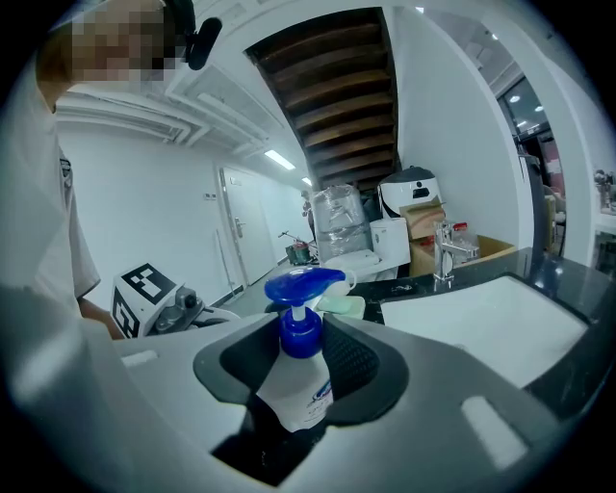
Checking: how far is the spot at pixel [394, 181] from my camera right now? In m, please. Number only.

1.11

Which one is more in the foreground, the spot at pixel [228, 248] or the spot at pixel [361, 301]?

spot at pixel [361, 301]

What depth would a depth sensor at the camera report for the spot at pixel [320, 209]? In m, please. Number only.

1.41

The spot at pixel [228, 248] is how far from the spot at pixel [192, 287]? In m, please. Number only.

0.75

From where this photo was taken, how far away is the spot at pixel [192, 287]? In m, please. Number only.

1.39

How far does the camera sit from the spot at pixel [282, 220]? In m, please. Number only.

3.53

